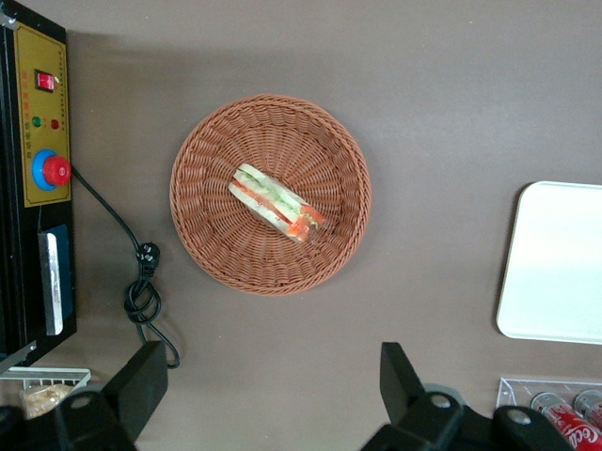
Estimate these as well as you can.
Q: how far are the fingertips from the basket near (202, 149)?
A) 436 mm B) 1013 mm C) 286 mm D) 664 mm
-> A
